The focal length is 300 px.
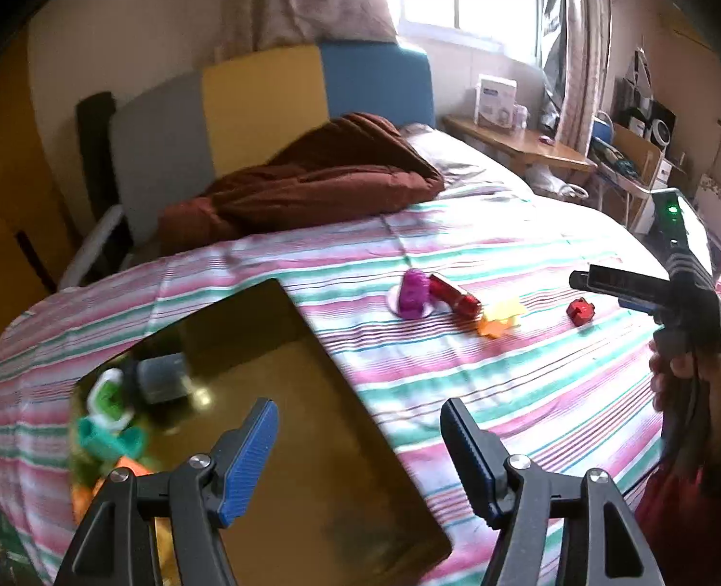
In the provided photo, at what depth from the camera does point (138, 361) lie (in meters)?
0.224

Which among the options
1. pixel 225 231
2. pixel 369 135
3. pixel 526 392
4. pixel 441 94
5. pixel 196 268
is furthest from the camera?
pixel 441 94

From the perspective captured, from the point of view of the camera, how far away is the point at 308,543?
15.9 cm

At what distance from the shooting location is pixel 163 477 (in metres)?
0.059

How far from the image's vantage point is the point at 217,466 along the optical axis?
0.067 m

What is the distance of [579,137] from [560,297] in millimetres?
1478

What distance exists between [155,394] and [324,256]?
0.274m

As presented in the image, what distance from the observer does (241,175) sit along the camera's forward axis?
0.593 meters

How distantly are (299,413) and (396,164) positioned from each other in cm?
43.6

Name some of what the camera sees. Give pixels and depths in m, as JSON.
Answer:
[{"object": "striped bed", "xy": [534, 381], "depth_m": 0.257}, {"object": "brown box", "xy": [293, 419], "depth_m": 0.235}]

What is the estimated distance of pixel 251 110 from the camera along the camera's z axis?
2.436 ft

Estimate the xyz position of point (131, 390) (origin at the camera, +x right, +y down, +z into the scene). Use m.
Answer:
(-0.211, 0.083, 0.202)

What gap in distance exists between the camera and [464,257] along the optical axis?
1.317 feet

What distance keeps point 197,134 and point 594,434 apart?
3.647ft

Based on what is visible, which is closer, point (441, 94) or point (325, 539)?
point (325, 539)

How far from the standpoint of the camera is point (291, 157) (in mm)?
612

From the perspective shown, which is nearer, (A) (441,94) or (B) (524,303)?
(B) (524,303)

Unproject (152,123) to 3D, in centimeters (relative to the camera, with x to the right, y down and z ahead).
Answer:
(-65.8, -56.9, 66.2)
